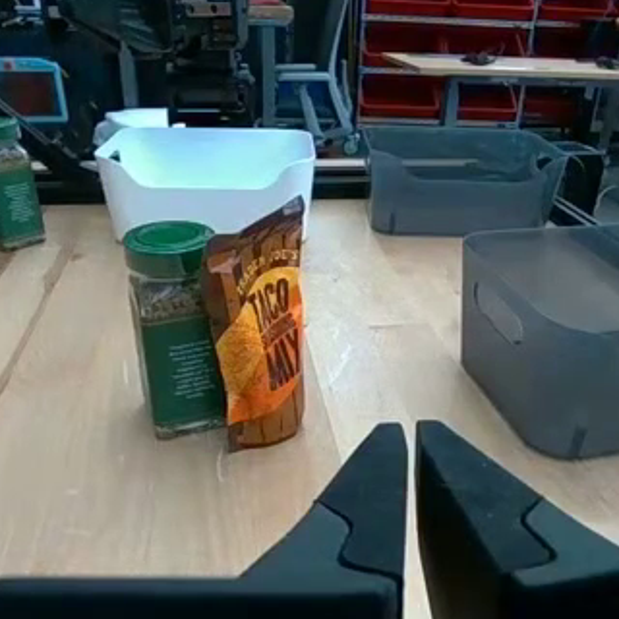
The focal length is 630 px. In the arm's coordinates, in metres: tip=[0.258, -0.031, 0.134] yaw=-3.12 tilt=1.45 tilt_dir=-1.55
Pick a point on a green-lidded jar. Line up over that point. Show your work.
Green-lidded jar: at (176, 325)
Spot straight below the gripper: below the image
Offset right in the image: about -0.093 m
Offset up in the image: about 0.189 m
Image right, in the arm's axes = (cos(yaw), sin(yaw)) = (cos(-3.12), sin(-3.12)) = (-1.000, -0.022)
Image up, in the arm's axes = (-sin(yaw), cos(yaw)) = (0.022, -1.000)
Move = offset right * image right + offset up * image up = -0.093 * (-1.000, -0.022) + 0.189 * (0.022, -1.000) = (0.097, -0.187) m
Goal = tip + move = (0.258, -0.031) + (0.097, -0.187) = (0.355, -0.218) m
Length of the move = sqrt(0.097^2 + (-0.187)^2) = 0.211 m
Lined up already (within 0.02 m)? 0.211 >= 0.02, so no
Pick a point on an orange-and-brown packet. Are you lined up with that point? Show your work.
Orange-and-brown packet: at (260, 333)
Spot straight below the gripper: below the image
Offset right in the image: about -0.051 m
Offset up in the image: about 0.185 m
Image right, in the arm's axes = (cos(yaw), sin(yaw)) = (cos(-3.12), sin(-3.12)) = (-1.000, -0.022)
Image up, in the arm's axes = (-sin(yaw), cos(yaw)) = (0.022, -1.000)
Move = offset right * image right + offset up * image up = -0.051 * (-1.000, -0.022) + 0.185 * (0.022, -1.000) = (0.055, -0.184) m
Goal = tip + move = (0.258, -0.031) + (0.055, -0.184) = (0.313, -0.215) m
Length of the move = sqrt(0.055^2 + (-0.184)^2) = 0.192 m
Lined up (within 0.02 m)? 0.192 >= 0.02, so no
